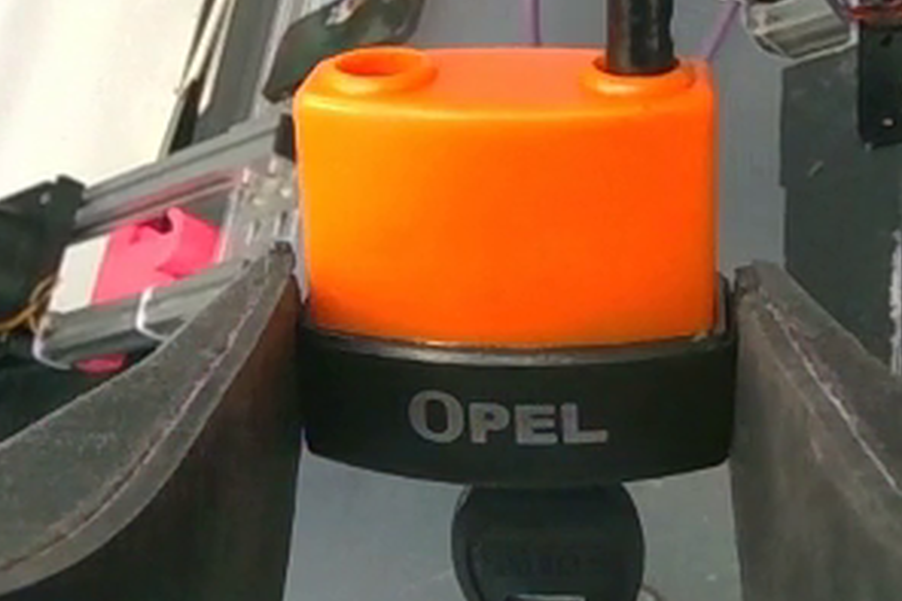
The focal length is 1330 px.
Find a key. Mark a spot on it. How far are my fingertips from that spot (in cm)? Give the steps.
Where the fingertips would meet: pixel (468, 262), depth ≈ 14.9 cm
Key: pixel (550, 556), depth ≈ 14.5 cm
Ahead = object depth − fingertip depth = 14.5 − 14.9 = -0.4 cm
Right of the fingertips ≈ 0.9 cm
Down from the fingertips ≈ 3.2 cm
Distance = √(ahead² + right² + down²) = √((-0.4)² + 0.9² + 3.2²) = 3.3 cm
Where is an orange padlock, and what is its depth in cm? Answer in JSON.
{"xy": [510, 199], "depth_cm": 12.7}
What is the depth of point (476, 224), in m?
0.13
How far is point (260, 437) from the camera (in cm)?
11.2
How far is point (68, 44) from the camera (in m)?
2.48
